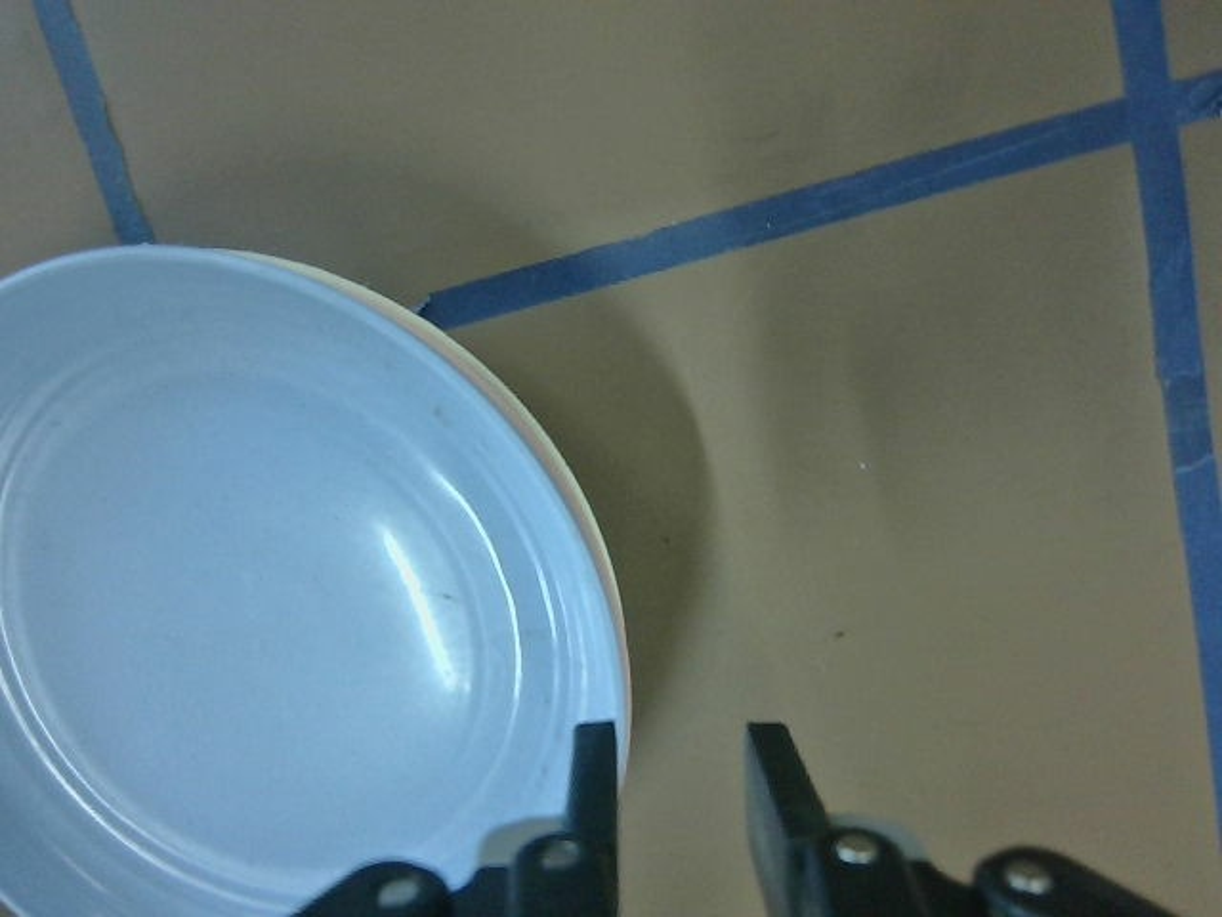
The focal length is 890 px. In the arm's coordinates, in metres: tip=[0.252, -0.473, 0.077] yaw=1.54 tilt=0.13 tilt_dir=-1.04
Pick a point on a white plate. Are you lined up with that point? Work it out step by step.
White plate: pixel (312, 629)
Where the gripper would land: (692, 618)
Offset right in the picture ≈ -0.102 m
Offset up in the picture ≈ -0.001 m
Picture right, in the arm's axes = (cos(yaw), sin(yaw)) = (cos(1.54), sin(1.54)) = (0.031, 1.000)
Picture up, in the arm's axes = (-sin(yaw), cos(yaw)) = (-1.000, 0.031)
Move = offset right × picture right + offset up × picture up = -0.102 × (0.031, 1.000) + (-0.001) × (-1.000, 0.031) = (-0.002, -0.102) m
Goal = tip + move = (0.252, -0.473) + (-0.002, -0.102) = (0.250, -0.575) m
Length of the move = √((-0.002)² + (-0.102)²) = 0.102 m
Lined up (within 0.02 m)? 0.102 ≥ 0.02, so no
